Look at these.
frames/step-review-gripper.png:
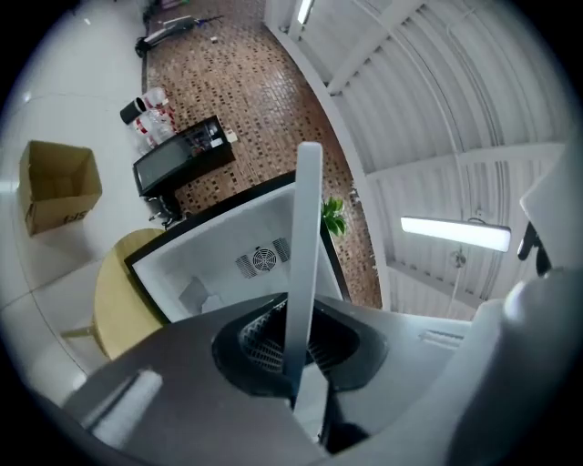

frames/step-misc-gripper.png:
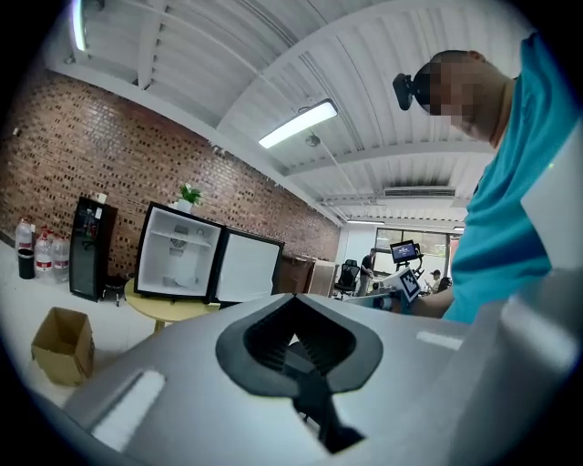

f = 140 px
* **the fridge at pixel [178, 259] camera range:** 2.4 feet
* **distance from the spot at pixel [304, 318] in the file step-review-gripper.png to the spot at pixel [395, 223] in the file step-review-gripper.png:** 7.8 feet
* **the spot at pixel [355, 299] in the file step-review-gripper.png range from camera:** 6.7 feet
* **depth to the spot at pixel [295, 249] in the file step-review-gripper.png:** 0.2 feet
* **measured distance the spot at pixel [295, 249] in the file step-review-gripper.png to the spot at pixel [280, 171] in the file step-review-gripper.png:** 5.9 feet
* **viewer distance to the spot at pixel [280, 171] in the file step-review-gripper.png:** 5.6 feet
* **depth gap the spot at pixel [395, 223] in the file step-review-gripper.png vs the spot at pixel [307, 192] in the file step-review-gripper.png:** 5.8 feet
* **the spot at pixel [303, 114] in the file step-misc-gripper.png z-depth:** 4.2 feet
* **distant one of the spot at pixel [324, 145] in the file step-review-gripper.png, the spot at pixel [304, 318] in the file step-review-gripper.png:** the spot at pixel [324, 145] in the file step-review-gripper.png
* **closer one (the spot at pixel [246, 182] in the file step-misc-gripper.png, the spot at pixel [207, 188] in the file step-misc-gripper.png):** the spot at pixel [207, 188] in the file step-misc-gripper.png
